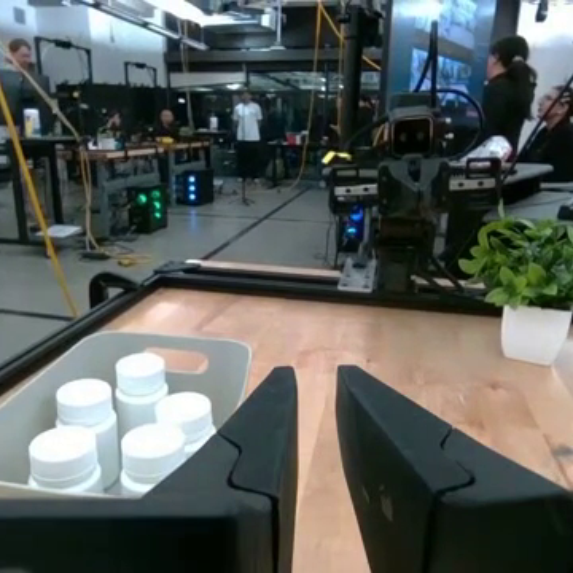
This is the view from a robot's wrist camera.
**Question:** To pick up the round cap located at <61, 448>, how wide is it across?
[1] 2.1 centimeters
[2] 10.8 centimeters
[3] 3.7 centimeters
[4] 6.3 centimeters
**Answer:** 3

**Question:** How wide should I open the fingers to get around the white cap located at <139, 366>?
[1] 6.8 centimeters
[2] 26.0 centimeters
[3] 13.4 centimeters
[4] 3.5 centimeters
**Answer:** 4

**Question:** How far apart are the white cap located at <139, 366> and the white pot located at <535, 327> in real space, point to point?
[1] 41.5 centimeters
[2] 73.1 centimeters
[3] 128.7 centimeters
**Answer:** 1

